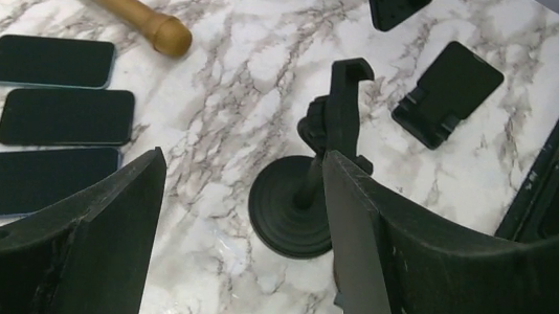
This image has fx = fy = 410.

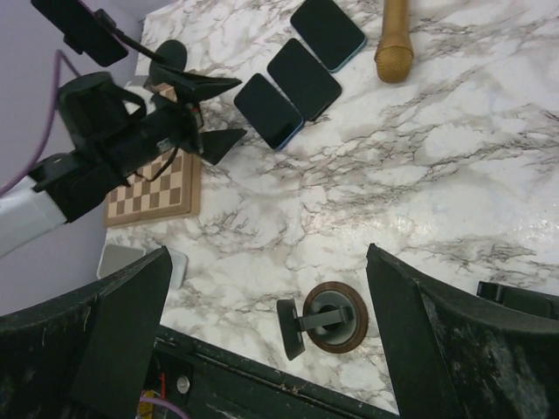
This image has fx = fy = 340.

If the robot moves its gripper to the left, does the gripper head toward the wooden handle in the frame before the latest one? Yes
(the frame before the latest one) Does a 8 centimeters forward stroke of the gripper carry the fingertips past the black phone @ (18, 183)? No
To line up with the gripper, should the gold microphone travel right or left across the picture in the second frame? Left
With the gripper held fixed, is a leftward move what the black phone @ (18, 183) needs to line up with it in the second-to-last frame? No
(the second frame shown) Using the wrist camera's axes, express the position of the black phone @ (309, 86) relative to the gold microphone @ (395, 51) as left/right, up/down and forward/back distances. 9.8 centimeters left, 0.5 centimeters down and 10.8 centimeters forward
